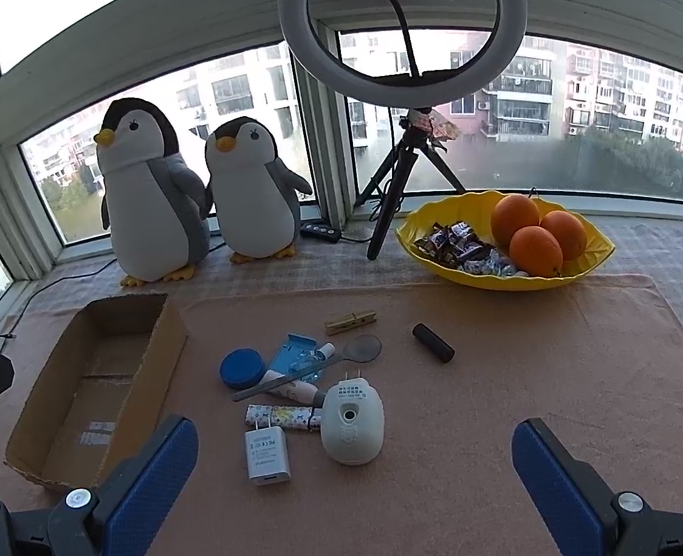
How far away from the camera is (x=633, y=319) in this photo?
36.6 centimetres

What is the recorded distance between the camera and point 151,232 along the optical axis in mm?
523

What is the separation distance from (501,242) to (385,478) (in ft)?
1.179

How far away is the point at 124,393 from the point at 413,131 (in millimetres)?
488

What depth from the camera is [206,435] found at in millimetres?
336

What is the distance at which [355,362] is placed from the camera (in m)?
0.388

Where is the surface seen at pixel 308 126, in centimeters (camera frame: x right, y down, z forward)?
(-4.9, -22.4, 52.1)

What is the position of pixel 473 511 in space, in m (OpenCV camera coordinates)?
(0.105, 0.185, 0.244)

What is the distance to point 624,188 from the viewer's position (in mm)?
566

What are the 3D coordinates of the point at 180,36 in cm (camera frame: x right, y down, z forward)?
(-22.6, -34.5, 41.3)

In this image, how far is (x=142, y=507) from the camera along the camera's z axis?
0.222 ft

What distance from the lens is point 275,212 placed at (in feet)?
1.723

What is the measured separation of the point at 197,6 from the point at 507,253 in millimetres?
549

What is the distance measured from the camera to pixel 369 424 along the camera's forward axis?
0.929 ft

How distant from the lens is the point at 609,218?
0.557m

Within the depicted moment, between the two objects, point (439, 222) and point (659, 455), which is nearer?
point (659, 455)

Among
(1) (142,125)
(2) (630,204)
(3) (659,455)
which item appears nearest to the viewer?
(3) (659,455)

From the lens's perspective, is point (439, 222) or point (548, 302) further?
point (439, 222)

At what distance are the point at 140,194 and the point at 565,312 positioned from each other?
0.604 metres

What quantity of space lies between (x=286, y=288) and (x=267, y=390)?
19.2 centimetres

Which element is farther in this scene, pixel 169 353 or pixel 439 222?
pixel 439 222

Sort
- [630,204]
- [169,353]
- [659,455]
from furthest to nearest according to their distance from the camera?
1. [630,204]
2. [169,353]
3. [659,455]

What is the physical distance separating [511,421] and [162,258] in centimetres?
52.9
